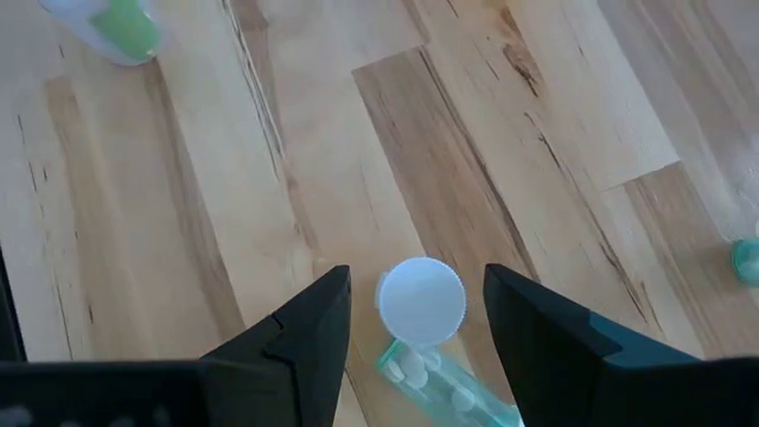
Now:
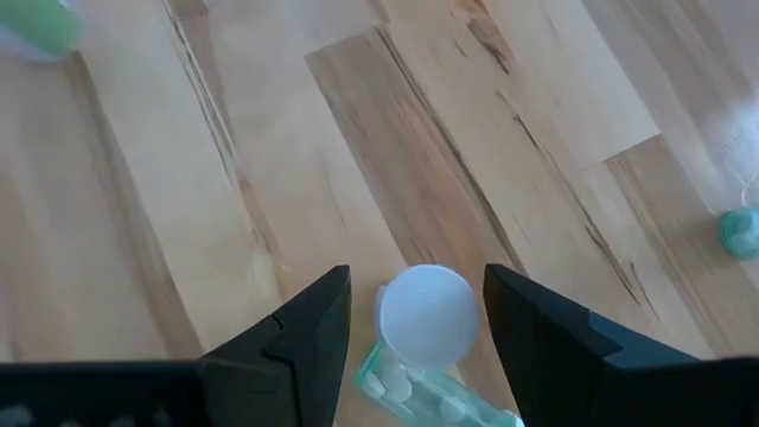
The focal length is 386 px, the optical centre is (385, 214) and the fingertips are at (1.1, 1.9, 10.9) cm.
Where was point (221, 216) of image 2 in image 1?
[268, 211]
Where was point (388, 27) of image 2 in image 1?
[428, 48]
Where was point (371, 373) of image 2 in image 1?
[392, 360]
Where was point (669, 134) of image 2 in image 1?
[688, 162]
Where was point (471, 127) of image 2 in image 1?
[499, 144]
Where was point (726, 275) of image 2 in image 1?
[734, 301]
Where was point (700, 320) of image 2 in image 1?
[705, 341]
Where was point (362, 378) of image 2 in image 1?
[383, 364]
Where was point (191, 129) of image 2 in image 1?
[247, 132]
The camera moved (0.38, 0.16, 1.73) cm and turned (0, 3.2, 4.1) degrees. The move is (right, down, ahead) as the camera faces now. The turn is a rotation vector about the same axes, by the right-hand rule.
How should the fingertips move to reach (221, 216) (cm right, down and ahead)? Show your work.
In image 1: (268, 211)
Lens distortion: small
Without the rotation = (268, 211) rotated by (0, -3.2, -4.1) degrees = (244, 220)
Parallax in x = 244 − 221 = 23 px
Pixels from centre = 244 − 385 = -141 px
Depth = (focal length × move right − pixels from centre × move ahead) / parallax = (386 × 0.38 − (-141) × 1.73) / 23 = (146.68 − (-243.93)) / 23 = 390.61 / 23 = 17.0 cm
Right of the camera = (x − centre x) × depth / focal length = (221 − 385) × 17.0 / 386 = -7.2 cm
Down from the camera = (y − centre y) × depth / focal length = (216 − 214) × 17.0 / 386 = 0.1 cm
From the fingertips = (right, down, depth) − fingertips = (-7.2, 0.1, 17.0) − (1.1, 1.9, 10.9) = (-8.3, -1.8, 6.1) cm
Between the fingers? no
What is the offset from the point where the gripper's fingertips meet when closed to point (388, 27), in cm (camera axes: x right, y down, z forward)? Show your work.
In image 1: (428, 48)
Lens distortion: small
Without the rotation = (428, 48) rotated by (0, -3.2, -4.1) degrees = (394, 47)
Parallax in y = 47 − 27 = 20 px
Pixels from centre = 47 − 214 = -167 px
Depth = (focal length × move down − pixels from centre × move ahead) / parallax = (386 × 0.16 − (-167) × 1.73) / 20 = (61.76 − (-288.91)) / 20 = 350.67 / 20 = 17.5 cm
Right of the camera = (x − centre x) × depth / focal length = (388 − 385) × 17.5 / 386 = 0.1 cm
Down from the camera = (y − centre y) × depth / focal length = (27 − 214) × 17.5 / 386 = -8.5 cm
From the fingertips = (right, down, depth) − fingertips = (0.1, -8.5, 17.5) − (1.1, 1.9, 10.9) = (-1.0, -10.4, 6.6) cm
Between the fingers? no
